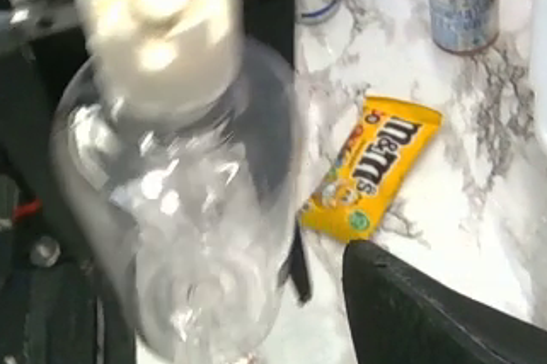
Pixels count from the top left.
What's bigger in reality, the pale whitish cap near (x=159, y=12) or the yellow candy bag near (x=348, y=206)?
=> The yellow candy bag
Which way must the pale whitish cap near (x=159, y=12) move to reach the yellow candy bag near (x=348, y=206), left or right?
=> Right
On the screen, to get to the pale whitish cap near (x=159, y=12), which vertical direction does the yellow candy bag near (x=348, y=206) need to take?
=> Up
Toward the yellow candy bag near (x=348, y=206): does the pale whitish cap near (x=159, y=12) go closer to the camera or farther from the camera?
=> Farther
